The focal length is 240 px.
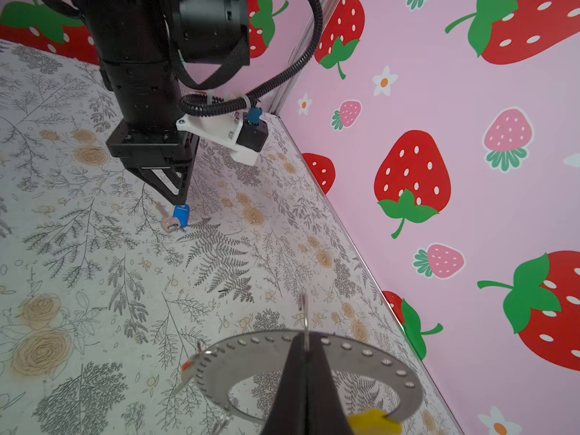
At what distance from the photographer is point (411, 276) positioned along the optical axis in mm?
528

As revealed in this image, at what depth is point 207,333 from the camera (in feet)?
1.08

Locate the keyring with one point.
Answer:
[241,358]

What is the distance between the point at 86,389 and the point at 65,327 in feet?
0.21

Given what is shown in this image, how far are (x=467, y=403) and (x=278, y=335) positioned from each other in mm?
579

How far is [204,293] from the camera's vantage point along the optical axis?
357 millimetres

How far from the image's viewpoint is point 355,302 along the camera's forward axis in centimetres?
49.3

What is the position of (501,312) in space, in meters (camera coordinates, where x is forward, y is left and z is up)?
(0.409, -0.378, -0.158)

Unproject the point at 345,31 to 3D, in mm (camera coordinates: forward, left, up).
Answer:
(625, -149, 460)

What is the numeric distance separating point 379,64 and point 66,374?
0.71 metres

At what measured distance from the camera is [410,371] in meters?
0.10

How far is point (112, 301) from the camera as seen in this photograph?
11.87 inches

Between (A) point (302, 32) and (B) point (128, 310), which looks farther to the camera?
(A) point (302, 32)

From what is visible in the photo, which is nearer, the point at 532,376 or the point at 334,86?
the point at 532,376

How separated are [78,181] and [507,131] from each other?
0.68 metres

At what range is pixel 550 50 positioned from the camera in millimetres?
346

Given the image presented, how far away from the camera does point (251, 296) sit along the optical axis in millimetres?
390

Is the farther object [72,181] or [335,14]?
[335,14]
